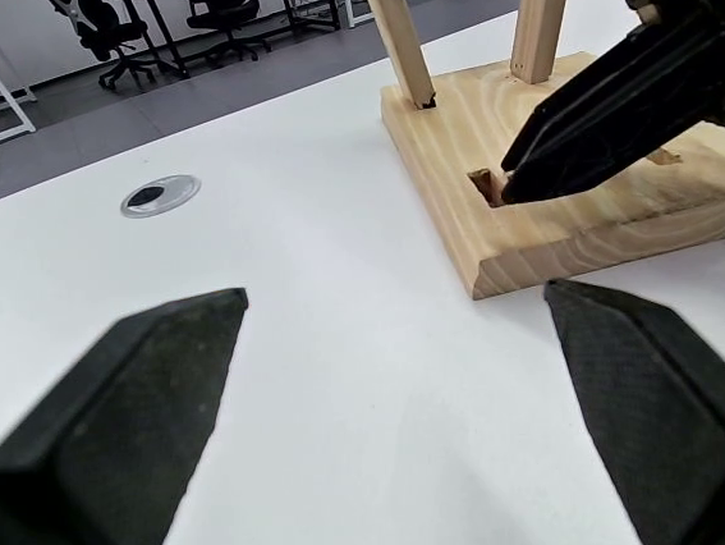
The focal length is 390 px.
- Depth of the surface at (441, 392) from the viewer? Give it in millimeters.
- roughly 153 millimeters
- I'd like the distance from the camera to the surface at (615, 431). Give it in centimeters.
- roughly 6.8 centimeters
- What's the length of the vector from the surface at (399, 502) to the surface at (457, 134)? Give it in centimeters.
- roughly 21.2 centimeters
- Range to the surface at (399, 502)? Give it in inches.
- roughly 4.9 inches
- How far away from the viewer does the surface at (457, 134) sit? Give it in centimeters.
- roughly 25.0 centimeters
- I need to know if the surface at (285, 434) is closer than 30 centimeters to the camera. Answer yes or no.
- yes
